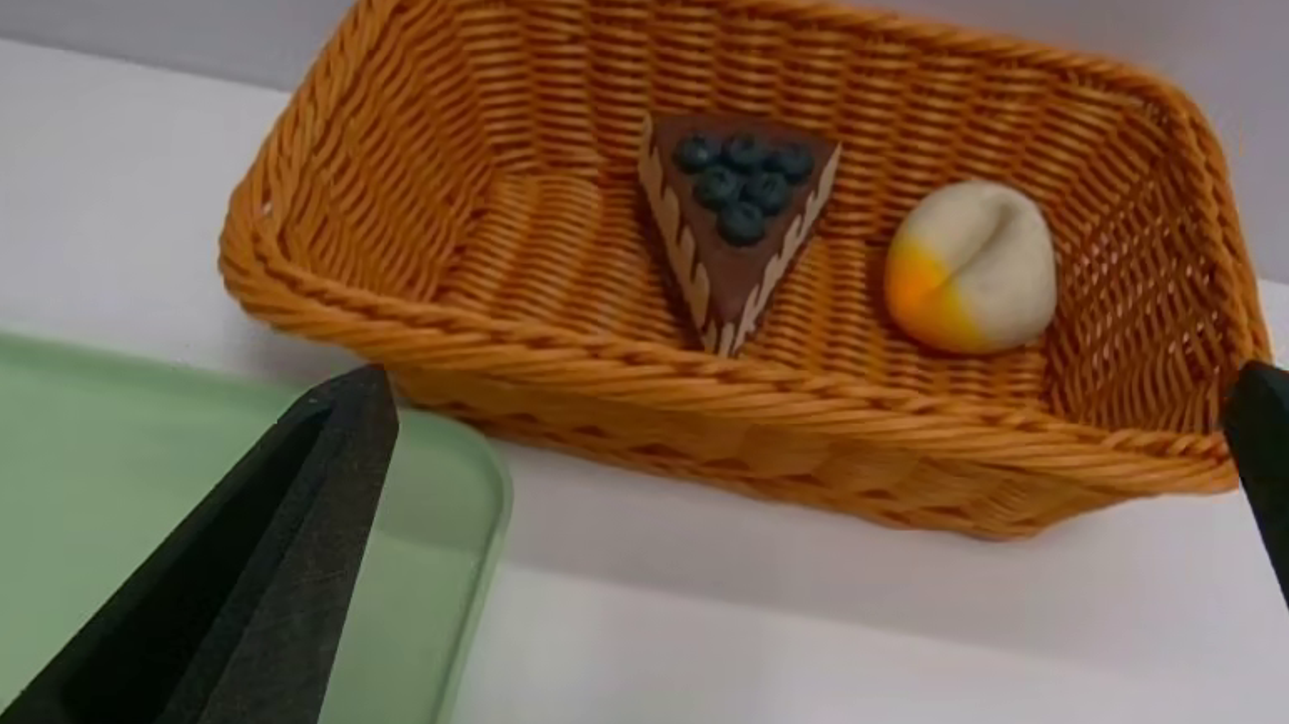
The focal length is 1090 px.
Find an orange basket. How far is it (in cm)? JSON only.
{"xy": [433, 234], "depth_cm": 38.8}
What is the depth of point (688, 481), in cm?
36.7
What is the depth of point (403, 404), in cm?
35.4
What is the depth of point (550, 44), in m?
0.406
